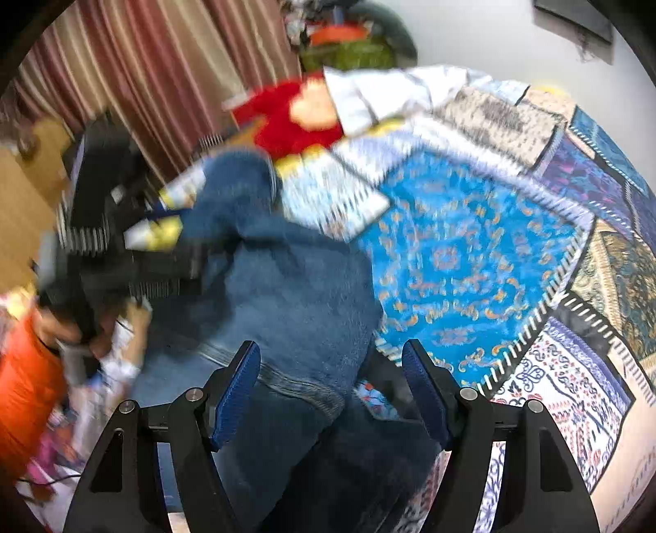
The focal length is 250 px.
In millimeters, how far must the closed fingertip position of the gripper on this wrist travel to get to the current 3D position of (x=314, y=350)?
35

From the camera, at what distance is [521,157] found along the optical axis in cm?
29.4

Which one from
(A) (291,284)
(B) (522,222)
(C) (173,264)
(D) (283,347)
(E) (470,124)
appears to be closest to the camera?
(C) (173,264)

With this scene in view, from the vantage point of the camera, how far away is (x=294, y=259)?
192mm

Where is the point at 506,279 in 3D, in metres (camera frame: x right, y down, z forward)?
(0.182, 0.003, 0.214)

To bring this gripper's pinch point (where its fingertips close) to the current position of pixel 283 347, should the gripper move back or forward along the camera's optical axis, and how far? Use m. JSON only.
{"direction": "forward", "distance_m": 0.032}

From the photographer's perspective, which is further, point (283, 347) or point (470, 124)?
point (470, 124)

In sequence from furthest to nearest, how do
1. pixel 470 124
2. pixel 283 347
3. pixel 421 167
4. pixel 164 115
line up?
pixel 164 115 > pixel 470 124 > pixel 421 167 > pixel 283 347

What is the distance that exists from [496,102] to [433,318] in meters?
0.486

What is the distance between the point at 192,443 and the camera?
0.050 metres

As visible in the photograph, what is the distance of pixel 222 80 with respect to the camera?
3.453 ft

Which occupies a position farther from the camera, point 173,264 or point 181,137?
point 181,137

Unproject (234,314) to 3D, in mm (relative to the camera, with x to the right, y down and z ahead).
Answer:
(-72, 29, 181)

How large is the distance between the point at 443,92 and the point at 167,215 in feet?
1.961

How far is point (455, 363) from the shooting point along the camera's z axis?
0.629 ft

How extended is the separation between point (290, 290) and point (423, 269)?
0.489 ft

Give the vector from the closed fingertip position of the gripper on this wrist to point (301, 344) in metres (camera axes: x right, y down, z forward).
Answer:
(-0.020, 0.008, 0.033)

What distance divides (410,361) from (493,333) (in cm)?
15.2

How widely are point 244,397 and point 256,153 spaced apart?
0.230 m

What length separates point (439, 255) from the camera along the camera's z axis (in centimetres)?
25.7

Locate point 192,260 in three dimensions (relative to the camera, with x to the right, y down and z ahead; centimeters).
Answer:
(-9.2, -1.1, 15.1)

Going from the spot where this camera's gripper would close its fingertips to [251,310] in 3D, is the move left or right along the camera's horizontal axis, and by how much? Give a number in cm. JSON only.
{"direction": "left", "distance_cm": 5.9}

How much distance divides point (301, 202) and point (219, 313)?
0.153 m

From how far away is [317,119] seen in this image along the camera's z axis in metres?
0.411

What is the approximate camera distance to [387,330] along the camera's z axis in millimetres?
232

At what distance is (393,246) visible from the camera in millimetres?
274

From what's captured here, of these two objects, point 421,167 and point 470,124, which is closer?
point 421,167
